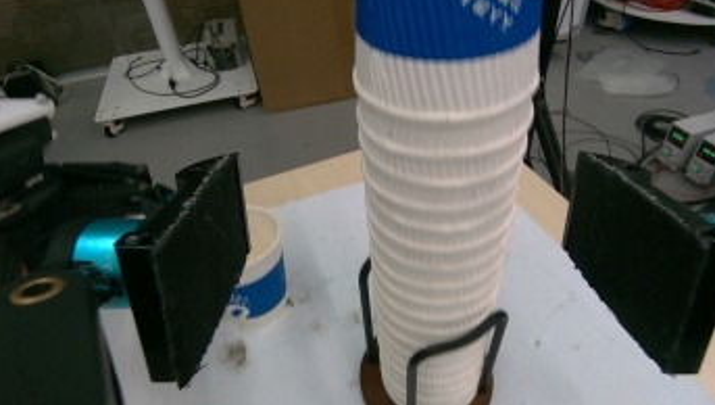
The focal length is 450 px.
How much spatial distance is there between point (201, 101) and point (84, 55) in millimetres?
847

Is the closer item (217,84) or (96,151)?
(96,151)

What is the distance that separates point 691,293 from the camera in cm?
7.2

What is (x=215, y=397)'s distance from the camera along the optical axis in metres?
0.371

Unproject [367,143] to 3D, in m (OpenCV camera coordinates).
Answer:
(0.005, -0.025, 0.195)

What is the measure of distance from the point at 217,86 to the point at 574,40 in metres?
1.810

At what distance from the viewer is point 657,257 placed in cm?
7.9

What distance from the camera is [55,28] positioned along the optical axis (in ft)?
7.114

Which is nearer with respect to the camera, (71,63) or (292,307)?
(292,307)

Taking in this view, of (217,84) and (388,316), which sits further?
(217,84)

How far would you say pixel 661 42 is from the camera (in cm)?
225.2

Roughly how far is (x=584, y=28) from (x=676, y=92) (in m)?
0.743

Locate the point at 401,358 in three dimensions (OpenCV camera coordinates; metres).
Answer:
(0.028, 0.100, 0.289)

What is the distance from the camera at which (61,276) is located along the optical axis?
7.0 cm

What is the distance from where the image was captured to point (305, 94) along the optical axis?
1.947 meters

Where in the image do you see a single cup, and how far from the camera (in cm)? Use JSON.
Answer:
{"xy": [261, 270], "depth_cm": 36.7}

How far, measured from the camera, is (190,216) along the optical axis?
0.084 metres

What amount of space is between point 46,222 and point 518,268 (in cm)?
39.3
